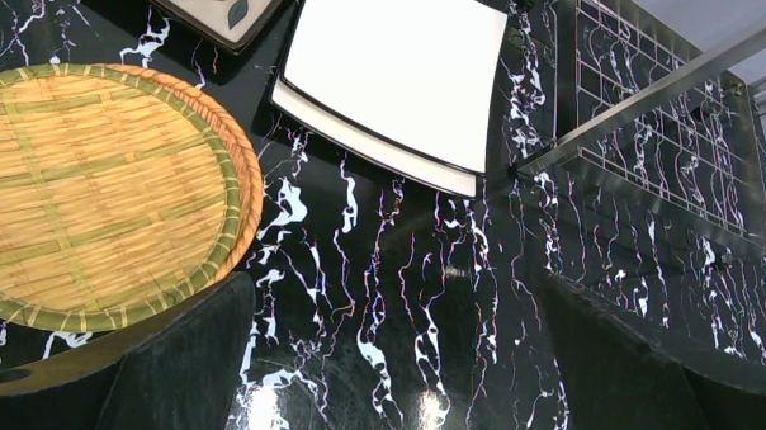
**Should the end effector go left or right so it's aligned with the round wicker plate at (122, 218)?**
The answer is left.

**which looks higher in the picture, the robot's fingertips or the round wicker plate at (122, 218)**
In the picture, the round wicker plate at (122, 218) appears higher than the robot's fingertips.

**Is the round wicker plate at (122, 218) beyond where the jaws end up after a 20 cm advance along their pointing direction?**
no

